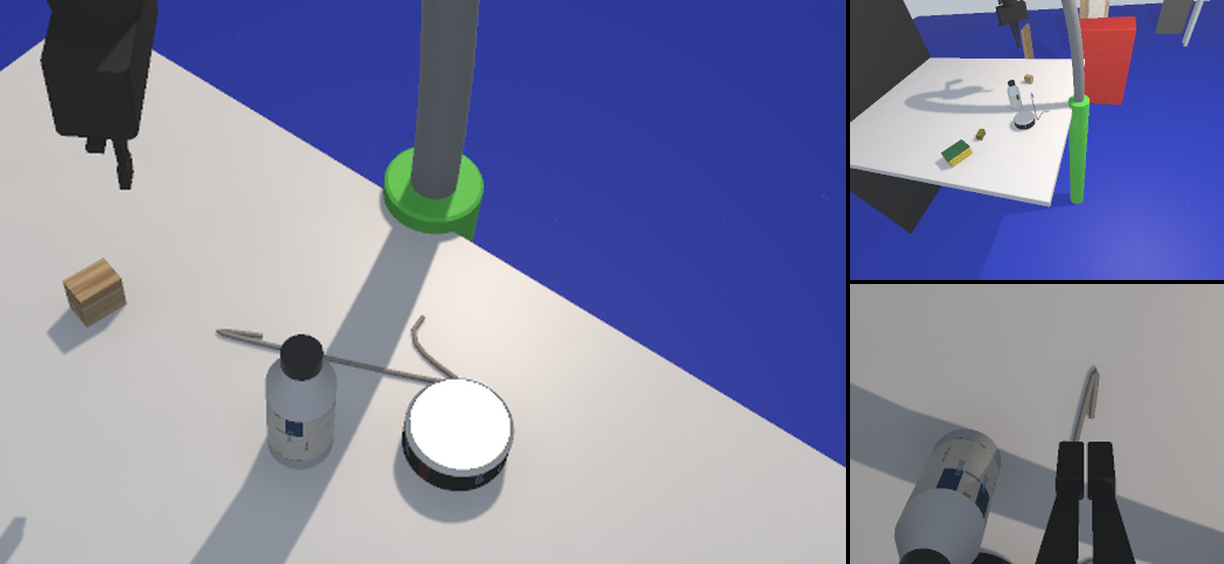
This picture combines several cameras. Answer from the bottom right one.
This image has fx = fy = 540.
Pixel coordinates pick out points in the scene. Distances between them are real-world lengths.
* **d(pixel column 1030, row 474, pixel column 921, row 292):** 15.6 cm
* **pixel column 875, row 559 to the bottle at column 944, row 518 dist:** 17.3 cm
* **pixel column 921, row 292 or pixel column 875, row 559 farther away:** pixel column 875, row 559
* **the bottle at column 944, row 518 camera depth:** 31.5 cm
